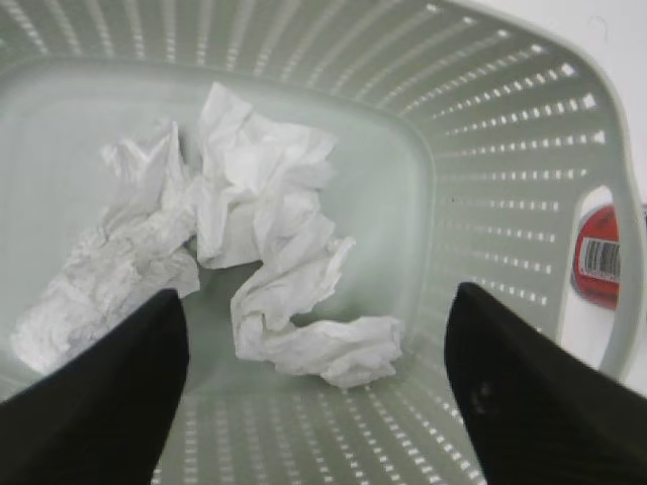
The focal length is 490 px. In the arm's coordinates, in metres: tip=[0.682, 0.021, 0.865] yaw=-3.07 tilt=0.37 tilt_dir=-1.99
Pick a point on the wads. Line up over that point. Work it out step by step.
Wads: pixel (272, 243)
Going straight down, the gripper lands at: (282, 268)
Offset right in the picture ≈ -0.003 m
Offset up in the picture ≈ 0.011 m
Picture right, in the arm's axes = (cos(yaw), sin(yaw)) = (cos(-3.07), sin(-3.07)) = (-0.997, -0.072)
Picture up, in the arm's axes = (-sin(yaw), cos(yaw)) = (0.072, -0.997)
Move = offset right × picture right + offset up × picture up = -0.003 × (-0.997, -0.072) + 0.011 × (0.072, -0.997) = (0.004, -0.011) m
Target = tip + move = (0.682, 0.021) + (0.004, -0.011) = (0.686, 0.010) m
Length of the move = √(0.004² + (-0.011)²) = 0.012 m
Lined up to begin with (within 0.02 m)? 0.012 < 0.02, so yes
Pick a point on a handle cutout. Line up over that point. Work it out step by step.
Handle cutout: pixel (601, 257)
Going straight down, the gripper lands at: (282, 268)
Offset right in the picture ≈ 0.147 m
Offset up in the picture ≈ -0.001 m
Picture right, in the arm's axes = (cos(yaw), sin(yaw)) = (cos(-3.07), sin(-3.07)) = (-0.997, -0.072)
Picture up, in the arm's axes = (-sin(yaw), cos(yaw)) = (0.072, -0.997)
Move = offset right × picture right + offset up × picture up = 0.147 × (-0.997, -0.072) + (-0.001) × (0.072, -0.997) = (-0.147, -0.010) m
Target = tip + move = (0.682, 0.021) + (-0.147, -0.010) = (0.535, 0.011) m
Length of the move = √((-0.147)² + (-0.010)²) = 0.147 m
Lined up to begin with (within 0.02 m)? 0.147 ≥ 0.02, so no
